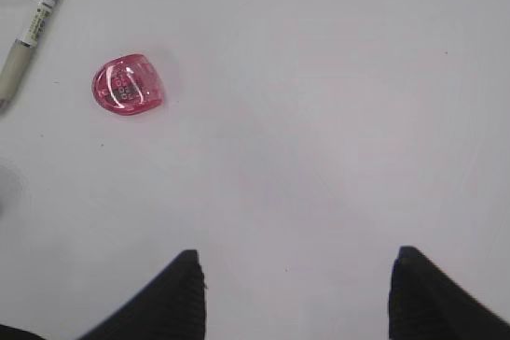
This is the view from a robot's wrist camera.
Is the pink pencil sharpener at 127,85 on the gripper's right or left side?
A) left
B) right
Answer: A
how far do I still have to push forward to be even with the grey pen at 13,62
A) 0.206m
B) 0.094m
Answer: A
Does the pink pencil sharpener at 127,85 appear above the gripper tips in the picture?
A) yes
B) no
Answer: A
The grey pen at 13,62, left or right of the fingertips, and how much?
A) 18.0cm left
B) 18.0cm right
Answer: A
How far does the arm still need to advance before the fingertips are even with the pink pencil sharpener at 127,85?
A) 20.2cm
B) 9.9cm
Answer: A
